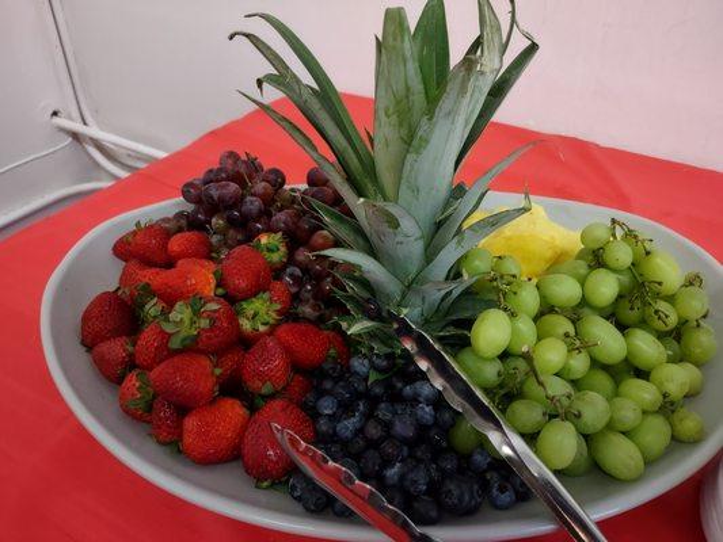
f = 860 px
1. Could you tell me how far apart the red strawberry at pixel (266, 443) and the pile of blueberries at pixel (398, 445) really are? Reply in plain English.
The vector from the red strawberry at pixel (266, 443) to the pile of blueberries at pixel (398, 445) has a length of 2.9 in.
2. Does the green grape at pixel (616, 454) surpass 2 in in width? Write 1 for yes and 0 for no.
0
3. Set the gripper width for the bunch of green grapes at pixel (592, 352): how wide is it? Reply in plain English.
The real width of the bunch of green grapes at pixel (592, 352) is roughly 6.7 in.
